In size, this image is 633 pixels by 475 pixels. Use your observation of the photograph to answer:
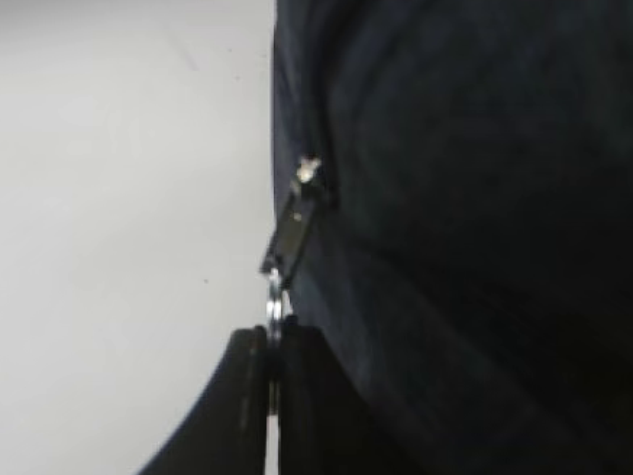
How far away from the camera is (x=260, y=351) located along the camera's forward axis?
0.350ft

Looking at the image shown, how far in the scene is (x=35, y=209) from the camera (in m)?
0.23

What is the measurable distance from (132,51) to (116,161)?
6.6cm

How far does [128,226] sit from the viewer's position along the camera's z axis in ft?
0.73

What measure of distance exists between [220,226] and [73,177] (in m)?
0.06

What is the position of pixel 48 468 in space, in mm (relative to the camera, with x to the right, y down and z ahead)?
(-65, 56, 172)

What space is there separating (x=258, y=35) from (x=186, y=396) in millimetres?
167

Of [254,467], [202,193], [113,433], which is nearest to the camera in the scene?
[254,467]

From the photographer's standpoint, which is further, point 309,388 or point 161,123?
point 161,123

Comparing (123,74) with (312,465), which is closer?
(312,465)

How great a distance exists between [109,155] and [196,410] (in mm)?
173

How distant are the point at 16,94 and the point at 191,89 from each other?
6.7 centimetres

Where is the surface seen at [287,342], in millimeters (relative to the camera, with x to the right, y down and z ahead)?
(-5, 16, 110)

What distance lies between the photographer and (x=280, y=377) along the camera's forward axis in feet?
0.34

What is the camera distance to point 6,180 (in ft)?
0.78

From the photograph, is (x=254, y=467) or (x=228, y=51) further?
(x=228, y=51)

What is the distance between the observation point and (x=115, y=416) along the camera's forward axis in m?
0.18

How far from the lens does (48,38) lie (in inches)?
11.46

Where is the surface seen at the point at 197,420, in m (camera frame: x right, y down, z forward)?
(-0.015, 0.023, 0.087)

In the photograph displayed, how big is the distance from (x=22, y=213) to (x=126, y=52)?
0.09 m

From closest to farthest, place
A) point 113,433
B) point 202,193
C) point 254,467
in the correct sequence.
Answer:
1. point 254,467
2. point 113,433
3. point 202,193

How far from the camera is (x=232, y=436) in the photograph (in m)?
0.08

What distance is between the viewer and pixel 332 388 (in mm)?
96
